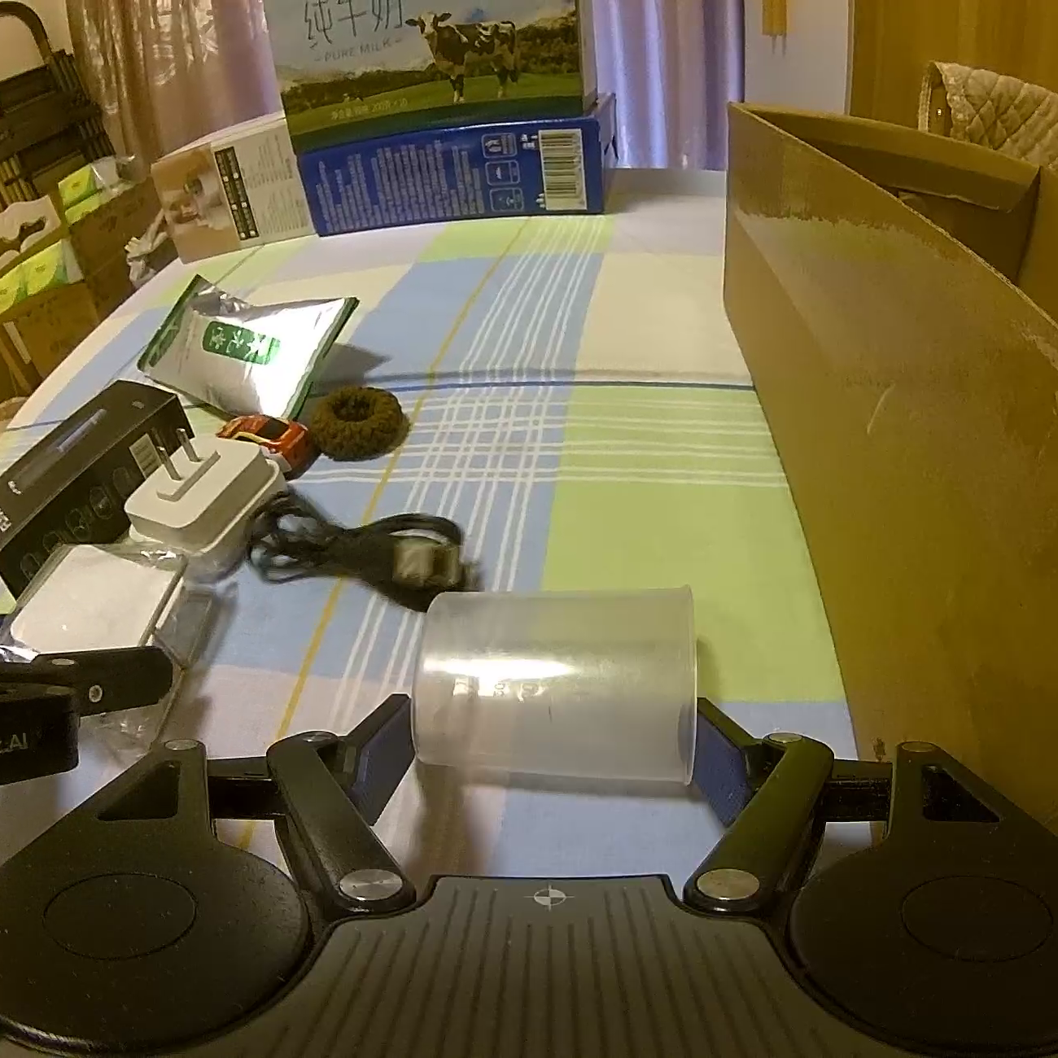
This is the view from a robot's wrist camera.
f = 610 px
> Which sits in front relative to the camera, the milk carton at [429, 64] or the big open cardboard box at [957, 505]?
the big open cardboard box
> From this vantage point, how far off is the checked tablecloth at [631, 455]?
25.0 cm
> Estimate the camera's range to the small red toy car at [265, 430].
26.0 cm
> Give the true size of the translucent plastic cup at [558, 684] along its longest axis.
6.4 cm
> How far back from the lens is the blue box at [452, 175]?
44.5 cm
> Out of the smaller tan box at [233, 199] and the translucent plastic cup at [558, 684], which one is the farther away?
the smaller tan box
